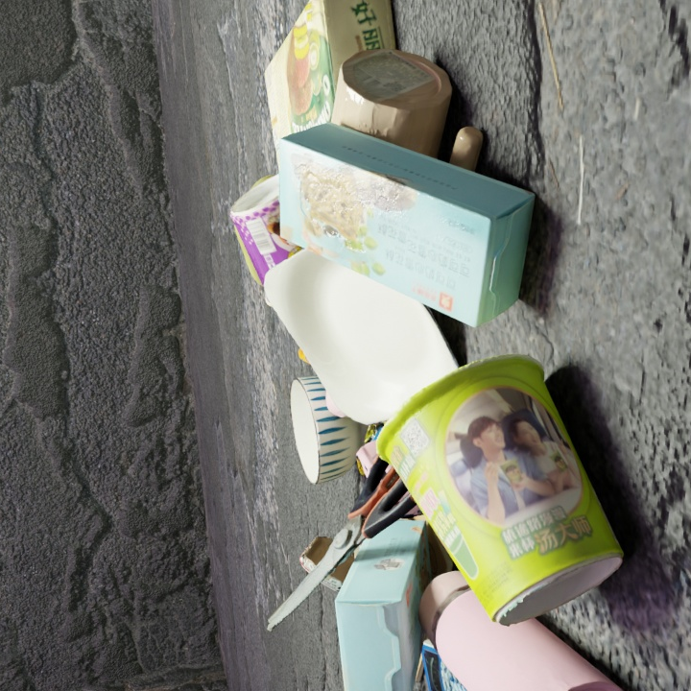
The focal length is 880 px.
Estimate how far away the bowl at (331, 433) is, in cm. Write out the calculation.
Endpoints: (315, 376), (315, 483)
Real size ≈ 11.6 cm
Apparent size = 483 - 376 = 107 px
Depth = focal length * real size / apparent size = 880 * 11.6 / 107 = 95.4 cm
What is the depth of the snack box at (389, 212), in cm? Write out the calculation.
Endpoints: (278, 174), (524, 265)
Real size ≈ 16.9 cm
Apparent size = sqrt((524 - 278)^2 + (265 - 174)^2) = 262 px
Depth = focal length * real size / apparent size = 880 * 16.9 / 262 = 56.8 cm
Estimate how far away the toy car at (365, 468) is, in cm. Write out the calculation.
Endpoints: (371, 440), (419, 518)
Real size ≈ 7.9 cm
Apparent size = sqrt((419 - 371)^2 + (518 - 440)^2) = 92 px
Depth = focal length * real size / apparent size = 880 * 7.9 / 92 = 75.6 cm
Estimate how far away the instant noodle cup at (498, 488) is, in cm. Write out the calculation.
Endpoints: (443, 376), (557, 607)
Real size ≈ 14.7 cm
Apparent size = sqrt((557 - 443)^2 + (607 - 376)^2) = 258 px
Depth = focal length * real size / apparent size = 880 * 14.7 / 258 = 50.1 cm
